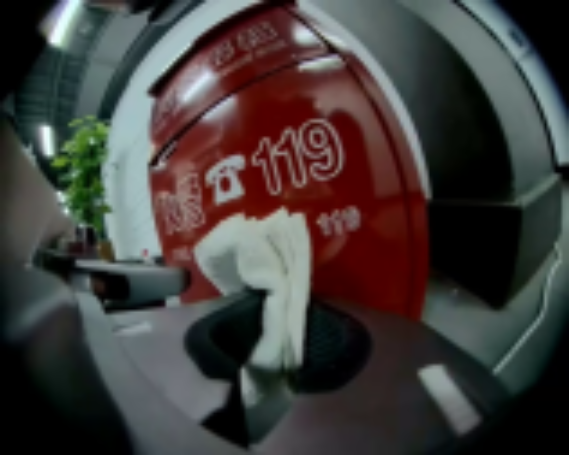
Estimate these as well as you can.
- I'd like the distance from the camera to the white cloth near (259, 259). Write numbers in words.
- ninety-four millimetres
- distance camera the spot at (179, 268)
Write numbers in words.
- one hundred ten millimetres
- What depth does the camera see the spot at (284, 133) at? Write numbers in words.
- one hundred millimetres
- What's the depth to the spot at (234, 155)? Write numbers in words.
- one hundred fifteen millimetres
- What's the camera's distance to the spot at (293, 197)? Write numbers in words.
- one hundred three millimetres
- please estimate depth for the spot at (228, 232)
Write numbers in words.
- one hundred two millimetres
